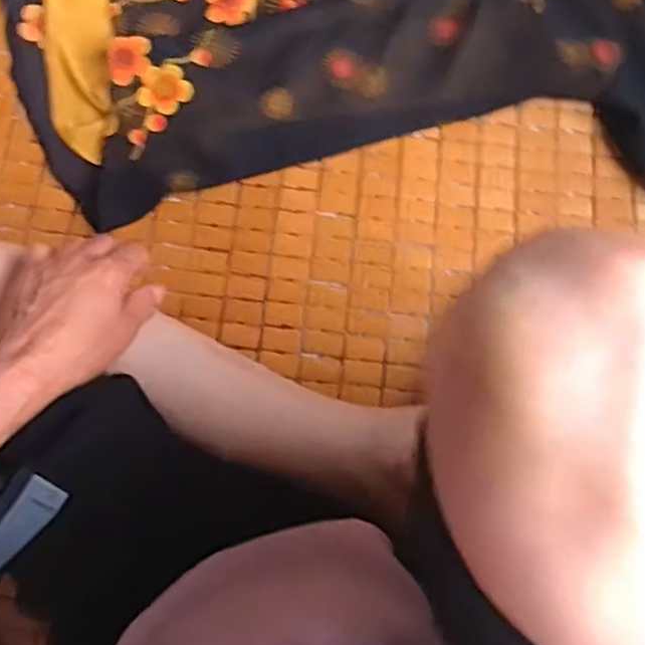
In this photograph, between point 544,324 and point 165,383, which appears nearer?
point 544,324

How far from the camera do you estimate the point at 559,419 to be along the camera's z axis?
186 millimetres

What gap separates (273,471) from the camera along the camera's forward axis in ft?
1.647

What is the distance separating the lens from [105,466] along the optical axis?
0.474 metres

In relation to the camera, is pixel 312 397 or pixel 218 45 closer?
pixel 312 397

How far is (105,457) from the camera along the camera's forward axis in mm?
473

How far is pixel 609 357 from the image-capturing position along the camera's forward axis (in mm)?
187

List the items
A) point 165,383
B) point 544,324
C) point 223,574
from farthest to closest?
point 165,383 → point 223,574 → point 544,324

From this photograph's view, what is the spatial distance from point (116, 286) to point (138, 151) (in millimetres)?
201

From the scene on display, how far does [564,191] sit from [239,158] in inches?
11.40

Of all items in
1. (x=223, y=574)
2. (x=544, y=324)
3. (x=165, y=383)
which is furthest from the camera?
(x=165, y=383)

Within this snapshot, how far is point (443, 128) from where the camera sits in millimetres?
603

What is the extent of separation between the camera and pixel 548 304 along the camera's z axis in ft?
0.649

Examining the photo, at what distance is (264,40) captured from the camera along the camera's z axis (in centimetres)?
59.7

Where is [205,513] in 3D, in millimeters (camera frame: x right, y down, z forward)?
(-79, 126, 498)

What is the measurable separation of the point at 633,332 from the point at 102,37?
22.33 inches

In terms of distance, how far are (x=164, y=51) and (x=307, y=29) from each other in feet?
0.431

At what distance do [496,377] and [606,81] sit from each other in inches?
20.15

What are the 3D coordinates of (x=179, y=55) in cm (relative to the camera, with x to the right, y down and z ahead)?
(-12.9, -23.9, 58.7)

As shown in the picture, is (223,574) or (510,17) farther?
(510,17)

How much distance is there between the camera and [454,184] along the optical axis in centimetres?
59.5

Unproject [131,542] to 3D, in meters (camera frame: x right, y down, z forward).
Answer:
(-0.125, 0.140, 0.487)

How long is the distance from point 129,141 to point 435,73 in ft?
0.916
